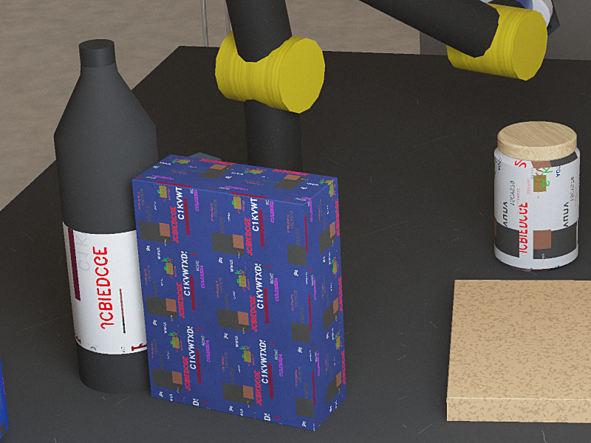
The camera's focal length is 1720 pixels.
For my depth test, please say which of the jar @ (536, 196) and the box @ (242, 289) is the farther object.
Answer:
the jar
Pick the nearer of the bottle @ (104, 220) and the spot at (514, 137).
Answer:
the bottle @ (104, 220)
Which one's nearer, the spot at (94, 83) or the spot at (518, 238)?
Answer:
the spot at (94, 83)
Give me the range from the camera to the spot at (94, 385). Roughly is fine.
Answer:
5 feet
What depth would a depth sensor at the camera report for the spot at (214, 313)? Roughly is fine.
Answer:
5 feet
